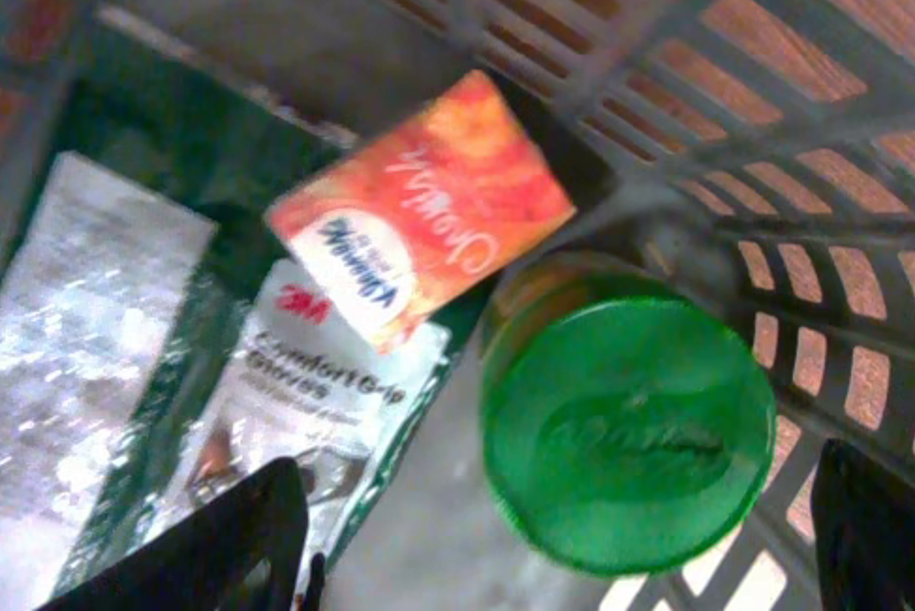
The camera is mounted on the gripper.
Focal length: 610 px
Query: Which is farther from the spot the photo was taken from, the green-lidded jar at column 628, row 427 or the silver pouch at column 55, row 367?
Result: the silver pouch
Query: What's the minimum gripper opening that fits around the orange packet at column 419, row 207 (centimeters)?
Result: 4.3 centimeters
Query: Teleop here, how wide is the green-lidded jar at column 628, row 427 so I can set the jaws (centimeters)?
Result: 5.7 centimeters
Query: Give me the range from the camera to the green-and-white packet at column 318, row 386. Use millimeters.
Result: 170 millimeters
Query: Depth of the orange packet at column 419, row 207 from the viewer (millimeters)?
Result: 151 millimeters
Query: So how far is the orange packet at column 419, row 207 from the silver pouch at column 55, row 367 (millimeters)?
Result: 112 millimeters
